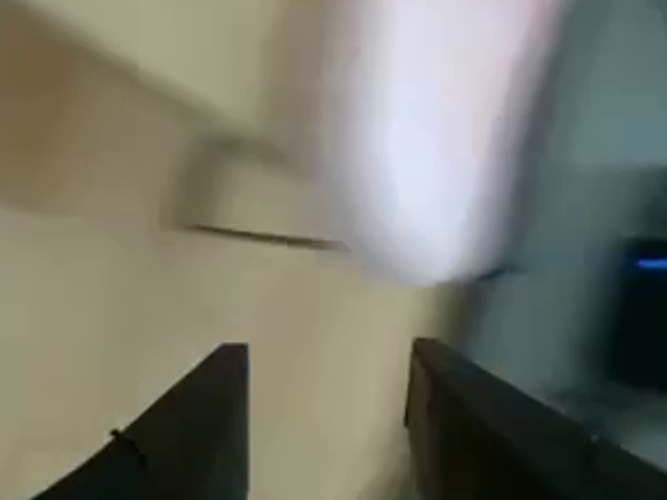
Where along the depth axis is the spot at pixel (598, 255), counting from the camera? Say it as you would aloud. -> One hundred one inches
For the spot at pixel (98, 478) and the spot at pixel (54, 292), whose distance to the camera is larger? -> The spot at pixel (54, 292)
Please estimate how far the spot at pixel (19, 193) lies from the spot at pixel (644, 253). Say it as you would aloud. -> One hundred three inches
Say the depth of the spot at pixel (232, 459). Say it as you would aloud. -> Three inches
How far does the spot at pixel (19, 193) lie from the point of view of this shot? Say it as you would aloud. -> Twelve inches
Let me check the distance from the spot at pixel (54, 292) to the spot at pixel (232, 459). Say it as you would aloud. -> Eleven inches
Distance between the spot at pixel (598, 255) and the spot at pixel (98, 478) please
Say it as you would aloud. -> One hundred five inches
